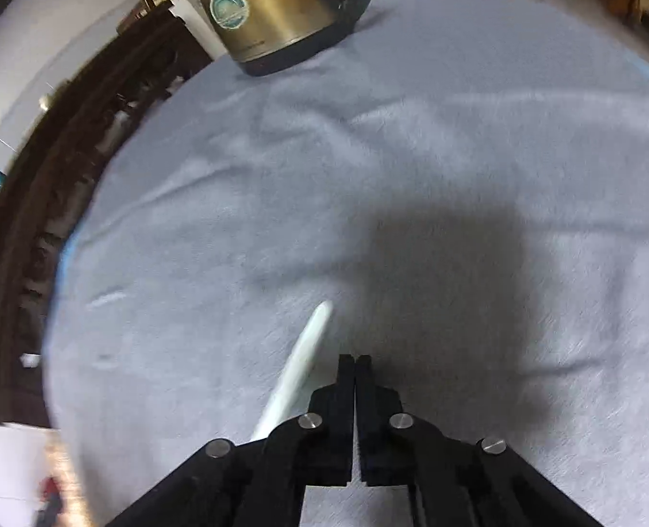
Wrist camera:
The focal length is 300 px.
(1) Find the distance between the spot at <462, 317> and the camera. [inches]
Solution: About 4.8 inches.
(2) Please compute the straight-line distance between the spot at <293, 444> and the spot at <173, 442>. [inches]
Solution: About 6.0 inches.
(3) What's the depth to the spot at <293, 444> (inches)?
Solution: About 2.6 inches.
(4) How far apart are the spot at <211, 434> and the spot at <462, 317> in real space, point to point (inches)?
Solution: About 6.1 inches.
